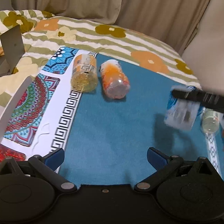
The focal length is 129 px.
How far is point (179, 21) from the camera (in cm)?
96.3
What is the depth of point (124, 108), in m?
0.30
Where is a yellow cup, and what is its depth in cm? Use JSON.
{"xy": [85, 72], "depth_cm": 25.0}
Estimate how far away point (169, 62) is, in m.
0.89
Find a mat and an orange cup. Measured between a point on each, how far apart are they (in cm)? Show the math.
Mat: at (108, 129), depth ≈ 26.3 cm
Orange cup: at (114, 79), depth ≈ 26.2 cm
Offset in the image plane ≈ 10.6 cm
Depth offset = 26.3 − 26.2 = 0.1 cm
Total distance = √(offset in the image plane² + depth offset²) = √(10.6² + 0.1²) = 10.6 cm
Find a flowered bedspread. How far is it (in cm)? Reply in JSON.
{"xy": [125, 43], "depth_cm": 85.6}
